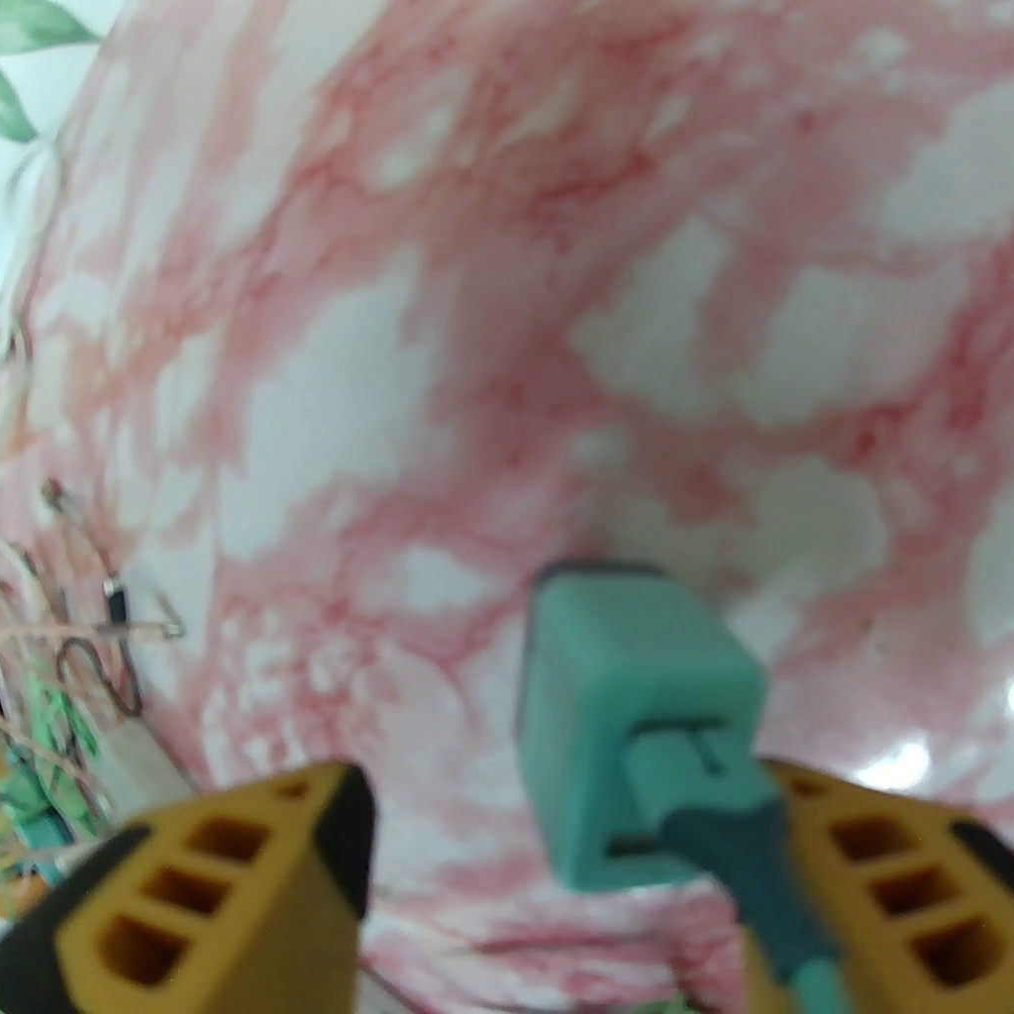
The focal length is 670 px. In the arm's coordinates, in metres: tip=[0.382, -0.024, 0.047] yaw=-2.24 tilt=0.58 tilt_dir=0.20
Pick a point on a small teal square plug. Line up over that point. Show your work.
Small teal square plug: at (630, 693)
Going straight down, the gripper lands at: (570, 804)
Error right in the picture ≈ 0.009 m
Error up in the picture ≈ 0.021 m
Picture right, in the arm's axes = (cos(yaw), sin(yaw)) = (cos(-2.24), sin(-2.24)) = (-0.620, -0.784)
Picture up, in the arm's axes = (-sin(yaw), cos(yaw)) = (0.784, -0.620)
Move = error right × picture right + error up × picture up = 0.009 × (-0.620, -0.784) + 0.021 × (0.784, -0.620) = (0.011, -0.020) m
New position = tip + move = (0.382, -0.024) + (0.011, -0.020) = (0.393, -0.044) m
Distance to move = √(0.011² + (-0.020)²) = 0.023 m
Lined up before moving (within 0.02 m)? 0.023 ≥ 0.02, so no
